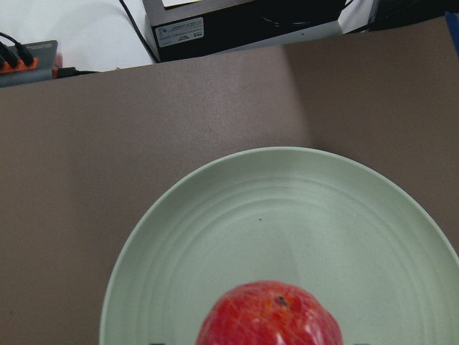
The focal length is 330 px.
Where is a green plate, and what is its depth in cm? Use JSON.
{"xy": [306, 218], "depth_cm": 23.6}
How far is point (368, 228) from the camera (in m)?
0.231
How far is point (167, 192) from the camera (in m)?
0.216
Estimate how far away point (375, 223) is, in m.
0.230
